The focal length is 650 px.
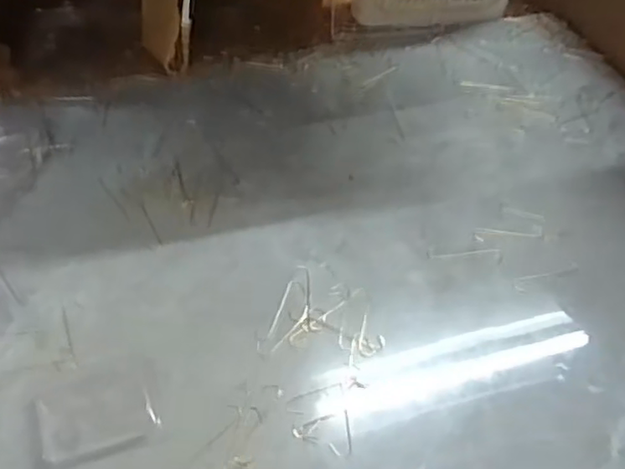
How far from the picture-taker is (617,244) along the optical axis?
584 mm

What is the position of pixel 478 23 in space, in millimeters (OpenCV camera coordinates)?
(203, -257, 836)

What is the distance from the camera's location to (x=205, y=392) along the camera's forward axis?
0.444m

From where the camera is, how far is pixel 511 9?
35.15 inches

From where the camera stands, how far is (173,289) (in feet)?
1.651

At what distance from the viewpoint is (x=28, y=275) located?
502 mm

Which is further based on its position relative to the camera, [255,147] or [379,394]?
[255,147]

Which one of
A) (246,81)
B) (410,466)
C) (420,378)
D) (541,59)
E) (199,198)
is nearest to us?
(410,466)

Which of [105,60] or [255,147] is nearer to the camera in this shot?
[255,147]

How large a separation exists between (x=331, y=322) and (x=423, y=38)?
0.449 m

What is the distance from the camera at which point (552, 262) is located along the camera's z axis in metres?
0.563

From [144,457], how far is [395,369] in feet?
0.617

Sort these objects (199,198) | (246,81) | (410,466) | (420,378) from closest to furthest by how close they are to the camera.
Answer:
(410,466) → (420,378) → (199,198) → (246,81)

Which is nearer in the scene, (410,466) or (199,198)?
(410,466)

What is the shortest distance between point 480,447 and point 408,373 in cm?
7.1

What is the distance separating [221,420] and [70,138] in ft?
1.123

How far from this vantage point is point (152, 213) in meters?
0.560

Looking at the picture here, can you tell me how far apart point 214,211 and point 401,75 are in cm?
29.1

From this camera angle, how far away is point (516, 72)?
770 mm

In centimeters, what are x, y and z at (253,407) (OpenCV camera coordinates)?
(-4.1, 12.0, 43.7)

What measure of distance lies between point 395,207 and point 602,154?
0.737 ft

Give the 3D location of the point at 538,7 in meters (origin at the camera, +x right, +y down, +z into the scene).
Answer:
(0.291, -0.291, 0.887)

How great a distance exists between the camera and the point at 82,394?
43.7 cm
